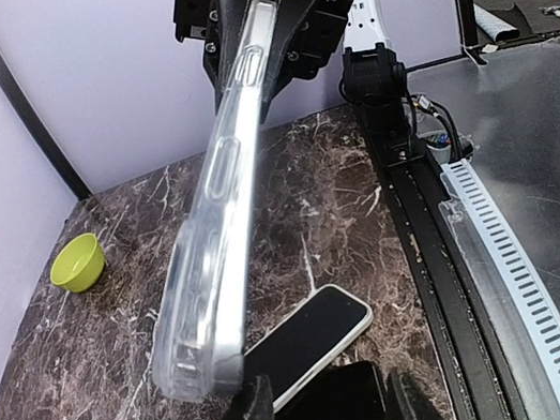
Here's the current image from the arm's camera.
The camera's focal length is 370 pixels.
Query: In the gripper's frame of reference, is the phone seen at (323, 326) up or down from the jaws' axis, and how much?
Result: 6.9 in down.
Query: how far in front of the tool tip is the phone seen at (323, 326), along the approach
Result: Approx. 8.2 in.
